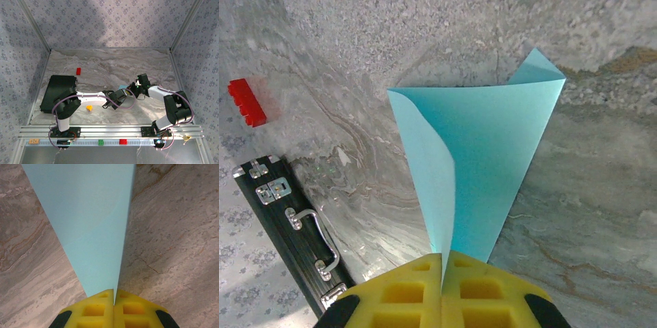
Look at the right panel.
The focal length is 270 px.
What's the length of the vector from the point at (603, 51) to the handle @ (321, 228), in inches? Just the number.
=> 17.5
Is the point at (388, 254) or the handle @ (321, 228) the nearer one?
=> point at (388, 254)
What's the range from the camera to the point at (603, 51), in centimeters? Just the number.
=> 6.7
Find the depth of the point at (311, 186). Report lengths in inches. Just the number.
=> 14.7
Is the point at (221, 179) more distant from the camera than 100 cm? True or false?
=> False.
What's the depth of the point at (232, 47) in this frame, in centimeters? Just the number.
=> 35.8
